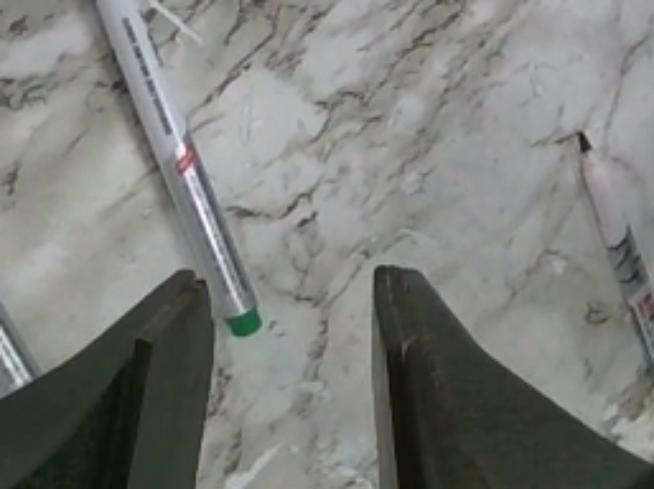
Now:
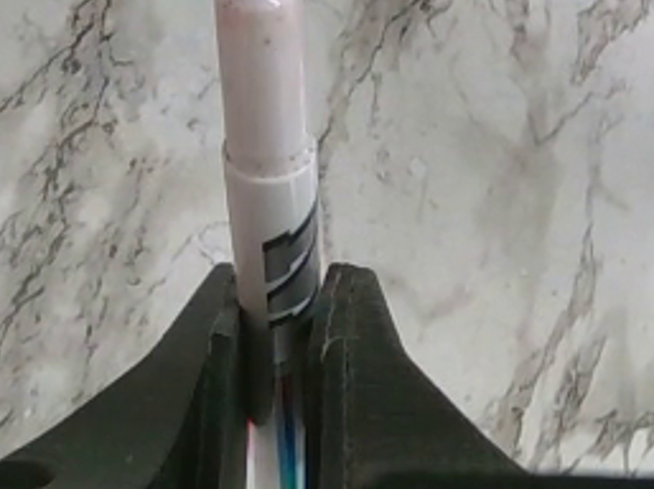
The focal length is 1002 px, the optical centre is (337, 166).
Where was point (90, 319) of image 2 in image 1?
[450, 82]
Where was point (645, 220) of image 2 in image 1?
out of view
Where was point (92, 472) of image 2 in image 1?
on the gripper
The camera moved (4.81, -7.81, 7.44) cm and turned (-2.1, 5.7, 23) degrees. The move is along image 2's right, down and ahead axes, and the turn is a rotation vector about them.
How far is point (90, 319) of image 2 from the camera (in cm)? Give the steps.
Same point in image 1: (450, 82)
Lens distortion: small
With the camera's turn undone = (450, 82) rotated by (2.1, -5.7, -23) degrees = (304, 28)
Parallax in y = 28 - 319 = -291 px
Pixels from centre = 28 - 166 = -138 px
Depth = (focal length · move down - pixels from centre · move ahead) / parallax = (1002 · (-7.81) - (-138) · 7.44) / (-291) = (-7825.62 - (-1026.72)) / (-291) = -6798.9 / (-291) = 23.4 cm
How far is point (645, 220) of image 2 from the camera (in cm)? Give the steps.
Same point in image 1: out of view, so can't triangulate
Depth by eye ≈ 38.5 cm
